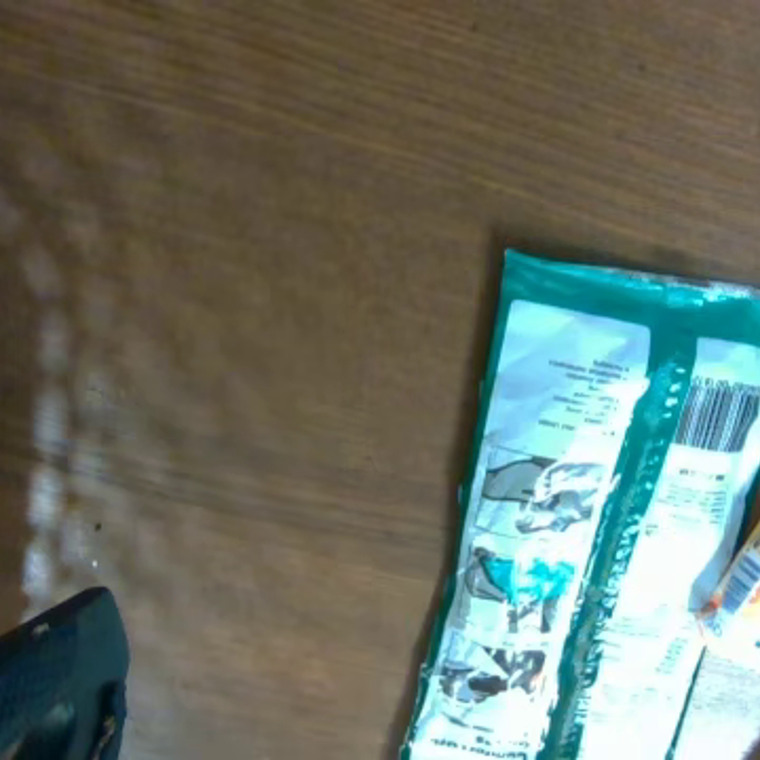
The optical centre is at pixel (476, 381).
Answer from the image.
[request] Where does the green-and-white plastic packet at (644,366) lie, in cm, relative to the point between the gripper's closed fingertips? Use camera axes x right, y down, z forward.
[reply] (7.0, -4.1, 18.6)
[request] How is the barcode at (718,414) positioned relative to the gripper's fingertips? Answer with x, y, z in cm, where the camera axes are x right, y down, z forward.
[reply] (10.3, -2.0, 19.5)
